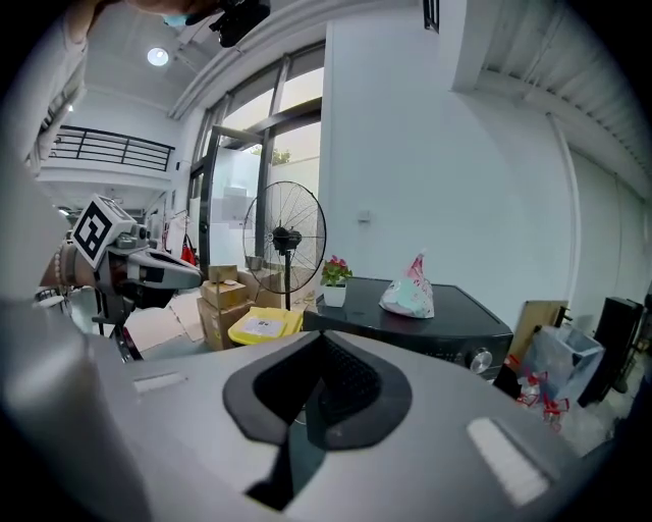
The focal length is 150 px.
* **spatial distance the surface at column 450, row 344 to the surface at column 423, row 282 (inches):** 7.2
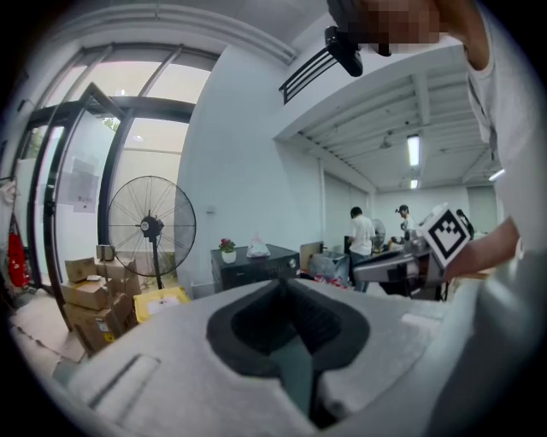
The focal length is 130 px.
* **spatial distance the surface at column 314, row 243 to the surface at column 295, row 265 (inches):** 56.2
